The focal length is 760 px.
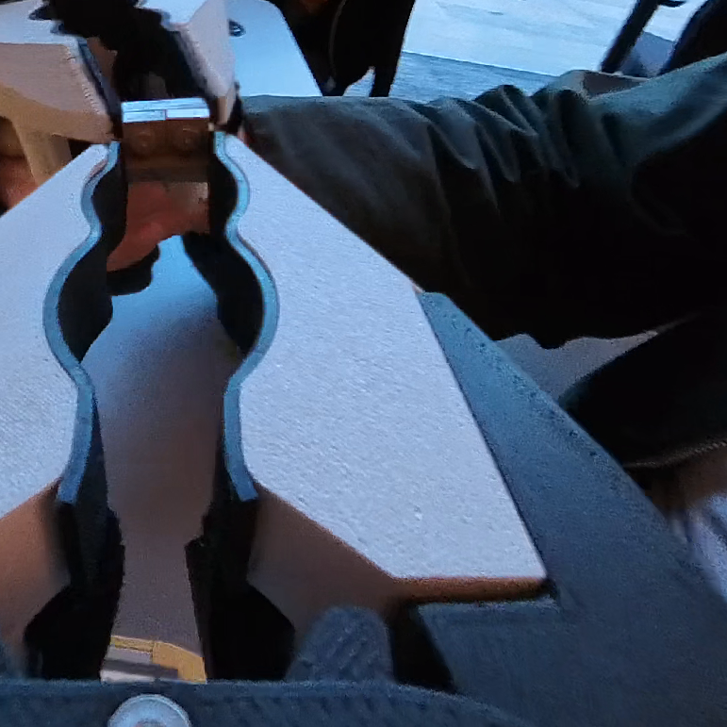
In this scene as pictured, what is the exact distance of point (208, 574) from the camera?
0.959ft

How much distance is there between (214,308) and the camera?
15.37 inches

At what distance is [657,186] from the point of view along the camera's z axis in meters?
0.405

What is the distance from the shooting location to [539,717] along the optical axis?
0.066 meters

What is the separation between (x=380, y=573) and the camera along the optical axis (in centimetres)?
7.1

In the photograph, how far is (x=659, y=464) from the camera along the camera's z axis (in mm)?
438

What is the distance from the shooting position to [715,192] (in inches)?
15.68
